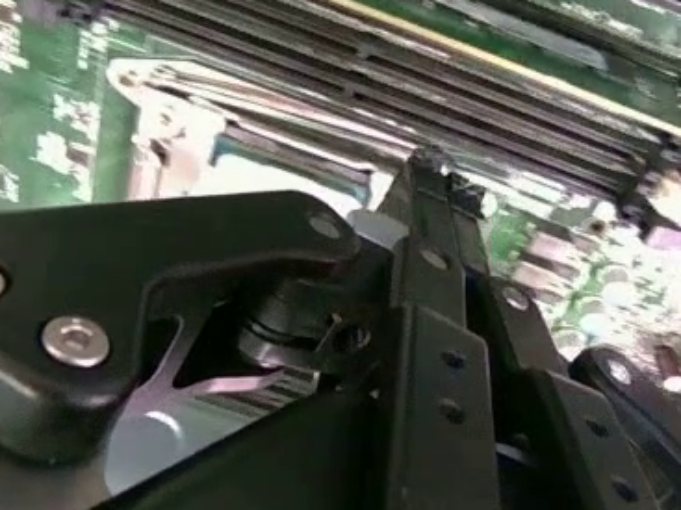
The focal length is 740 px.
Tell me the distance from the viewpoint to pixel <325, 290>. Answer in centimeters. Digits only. 10.7
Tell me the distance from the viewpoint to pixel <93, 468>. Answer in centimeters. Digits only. 7.5
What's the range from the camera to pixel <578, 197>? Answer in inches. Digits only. 7.3
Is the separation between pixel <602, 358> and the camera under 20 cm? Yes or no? yes
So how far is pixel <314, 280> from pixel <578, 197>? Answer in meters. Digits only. 0.102
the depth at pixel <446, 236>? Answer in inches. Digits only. 5.2
